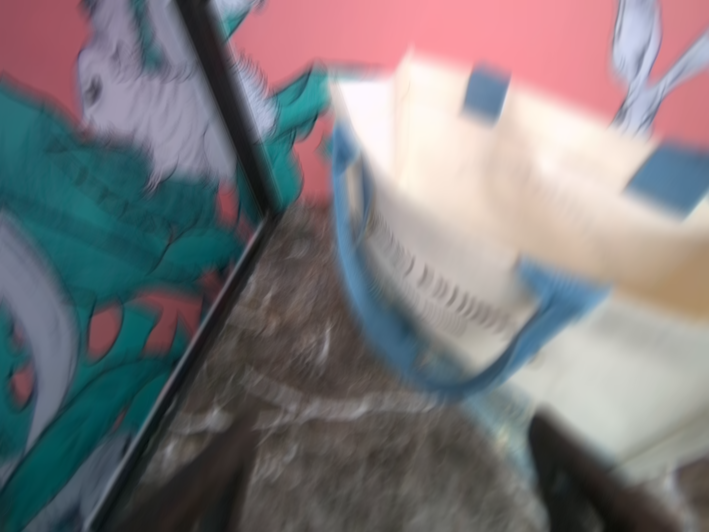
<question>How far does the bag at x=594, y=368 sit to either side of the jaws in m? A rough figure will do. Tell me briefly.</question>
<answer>Approximately 0.12 m to the right.</answer>
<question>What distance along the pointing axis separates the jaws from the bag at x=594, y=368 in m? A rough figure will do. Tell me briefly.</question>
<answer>0.06 m or so.</answer>
